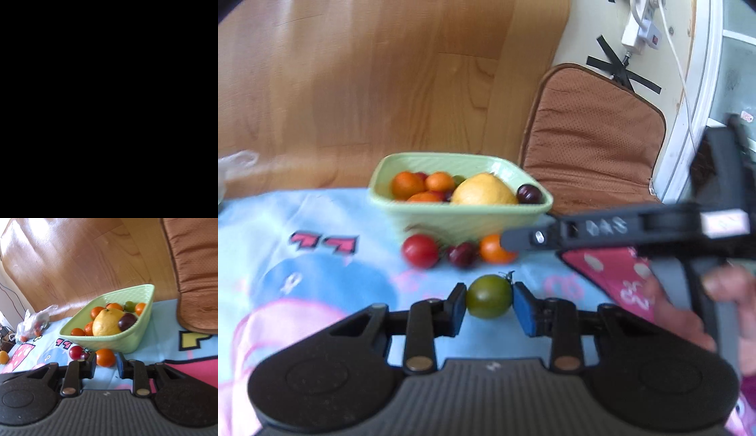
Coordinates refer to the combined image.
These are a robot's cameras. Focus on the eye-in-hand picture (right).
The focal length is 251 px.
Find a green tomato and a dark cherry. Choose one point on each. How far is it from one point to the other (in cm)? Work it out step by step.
Green tomato: at (489, 296), depth ≈ 14.4 cm
Dark cherry: at (462, 254), depth ≈ 19.6 cm
Gap in the image plane ≈ 2.9 cm
Depth gap = 19.6 - 14.4 = 5.2 cm
Distance = √(gap in the image plane² + depth gap²) = √(2.9² + 5.2²) = 6.0 cm
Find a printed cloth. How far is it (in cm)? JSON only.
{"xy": [318, 268], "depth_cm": 16.8}
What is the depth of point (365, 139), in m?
0.32
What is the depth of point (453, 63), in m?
0.28
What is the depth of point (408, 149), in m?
0.35
